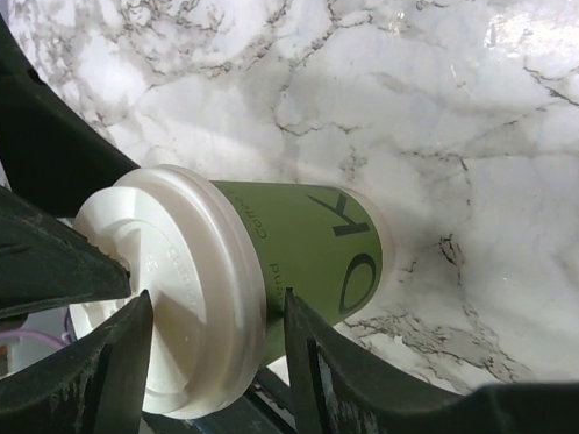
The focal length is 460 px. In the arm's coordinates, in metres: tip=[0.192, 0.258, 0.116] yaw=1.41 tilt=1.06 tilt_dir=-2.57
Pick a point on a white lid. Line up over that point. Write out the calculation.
White lid: pixel (165, 222)
Spot straight below the gripper: (218, 306)
Offset right in the image ≈ -0.004 m
Offset up in the image ≈ 0.029 m
Image right, in the arm's axes = (cos(yaw), sin(yaw)) = (cos(1.41), sin(1.41)) = (0.160, 0.987)
Image up, in the arm's axes = (-sin(yaw), cos(yaw)) = (-0.987, 0.160)
Move = offset right × image right + offset up × image up = -0.004 × (0.160, 0.987) + 0.029 × (-0.987, 0.160) = (-0.029, 0.001) m
New position = tip + move = (0.192, 0.258) + (-0.029, 0.001) = (0.163, 0.259) m
Length of the move = √((-0.029)² + 0.001²) = 0.029 m
Lined up already (within 0.02 m)? 0.029 ≥ 0.02, so no
